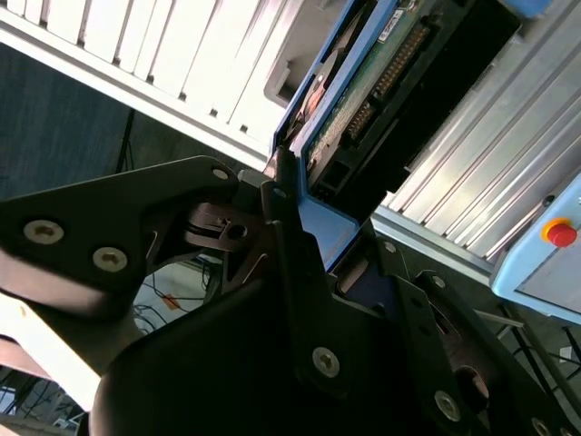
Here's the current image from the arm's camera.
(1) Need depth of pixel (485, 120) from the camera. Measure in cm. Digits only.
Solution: 42.5
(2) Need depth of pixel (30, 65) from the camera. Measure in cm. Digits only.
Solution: 118.8
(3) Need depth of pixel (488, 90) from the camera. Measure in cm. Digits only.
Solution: 40.7
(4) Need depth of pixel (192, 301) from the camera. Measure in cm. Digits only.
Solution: 151.4
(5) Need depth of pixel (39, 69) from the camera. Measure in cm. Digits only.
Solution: 119.2
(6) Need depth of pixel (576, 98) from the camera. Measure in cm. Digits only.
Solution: 40.9
